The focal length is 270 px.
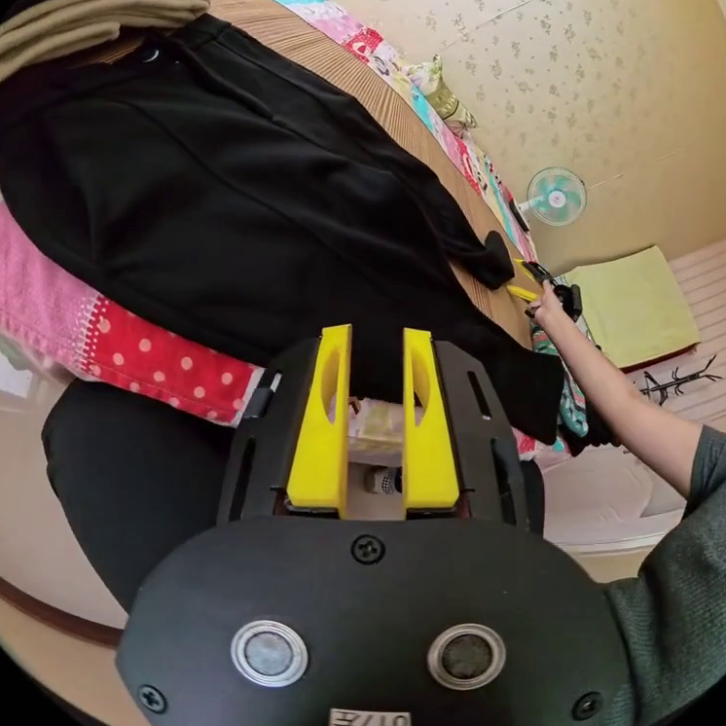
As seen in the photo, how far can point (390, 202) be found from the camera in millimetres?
307

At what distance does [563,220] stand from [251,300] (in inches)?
85.47

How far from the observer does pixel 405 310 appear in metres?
0.354

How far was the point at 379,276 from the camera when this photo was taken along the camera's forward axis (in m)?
0.317

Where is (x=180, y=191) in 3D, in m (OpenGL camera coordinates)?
(-0.148, 0.130, -0.162)

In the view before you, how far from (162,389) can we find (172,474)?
0.072 meters

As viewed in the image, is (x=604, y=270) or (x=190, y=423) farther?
(x=604, y=270)

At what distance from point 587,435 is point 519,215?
4.971 feet

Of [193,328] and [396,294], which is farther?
[396,294]

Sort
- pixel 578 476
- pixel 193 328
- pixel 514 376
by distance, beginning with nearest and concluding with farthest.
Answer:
pixel 193 328
pixel 514 376
pixel 578 476

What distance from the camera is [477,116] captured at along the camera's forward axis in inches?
49.08

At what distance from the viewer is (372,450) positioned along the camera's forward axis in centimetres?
35.5

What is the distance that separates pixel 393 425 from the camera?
34.1 cm

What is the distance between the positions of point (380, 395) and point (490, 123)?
2079mm

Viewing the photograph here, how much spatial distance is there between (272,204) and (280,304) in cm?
9.7

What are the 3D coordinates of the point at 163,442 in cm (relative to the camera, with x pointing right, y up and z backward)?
(-16.5, -6.9, -19.0)

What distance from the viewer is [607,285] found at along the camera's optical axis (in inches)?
78.31

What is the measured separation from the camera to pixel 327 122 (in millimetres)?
314

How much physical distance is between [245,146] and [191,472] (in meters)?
0.301

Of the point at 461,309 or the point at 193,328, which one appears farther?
the point at 461,309

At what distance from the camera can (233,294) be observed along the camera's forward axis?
0.631ft

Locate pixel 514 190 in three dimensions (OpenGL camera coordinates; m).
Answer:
(1.225, 1.382, -1.726)

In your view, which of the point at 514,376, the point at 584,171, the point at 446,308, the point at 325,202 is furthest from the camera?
the point at 584,171
